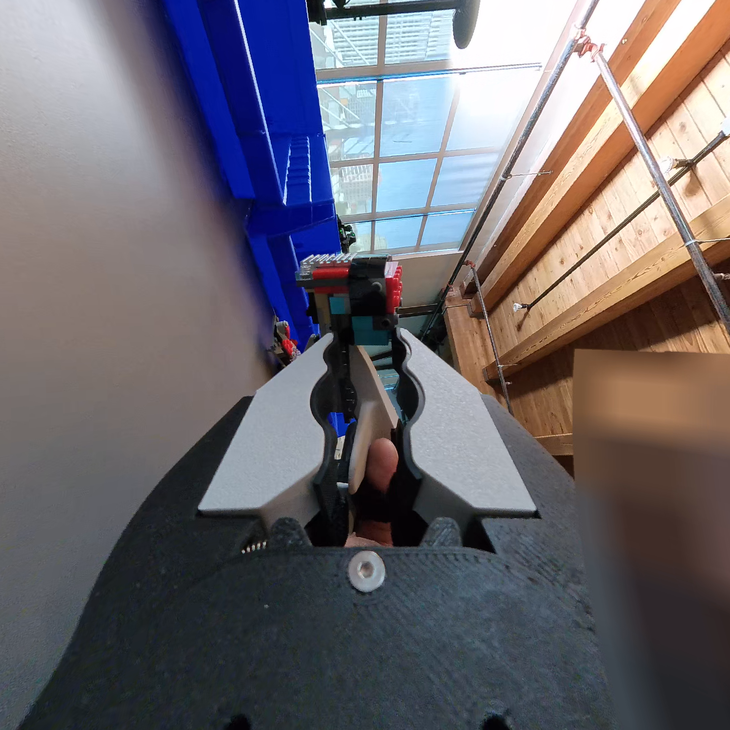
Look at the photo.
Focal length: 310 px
measured depth of point (308, 387) (meters): 0.10
sensor-to-point (334, 38) distance (meters): 2.18
distance camera to point (407, 27) (meters): 2.18
distance camera to point (505, 42) (meters): 2.31
Euclidean distance point (256, 445) to point (636, 55) (meters): 3.81
measured depth of point (423, 472) (meters): 0.07
farther of point (636, 55) and point (256, 445): point (636, 55)
